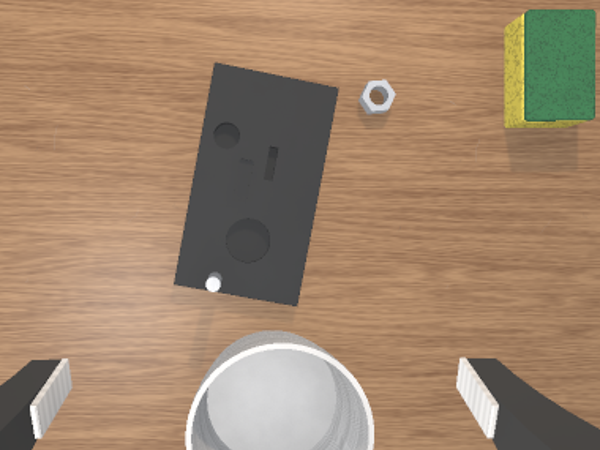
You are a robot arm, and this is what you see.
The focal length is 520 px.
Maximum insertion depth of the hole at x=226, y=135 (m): 0.009
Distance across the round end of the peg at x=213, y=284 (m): 0.011
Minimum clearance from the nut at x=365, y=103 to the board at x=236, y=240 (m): 0.021
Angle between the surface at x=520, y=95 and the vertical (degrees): 2
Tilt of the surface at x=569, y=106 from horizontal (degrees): 0
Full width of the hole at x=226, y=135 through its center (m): 0.022
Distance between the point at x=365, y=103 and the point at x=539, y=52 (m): 0.145
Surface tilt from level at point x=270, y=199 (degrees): 0
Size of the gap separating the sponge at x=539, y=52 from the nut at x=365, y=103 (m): 0.102
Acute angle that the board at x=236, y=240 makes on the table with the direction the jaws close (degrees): 79
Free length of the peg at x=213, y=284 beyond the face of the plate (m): 0.043
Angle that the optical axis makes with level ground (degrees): 82
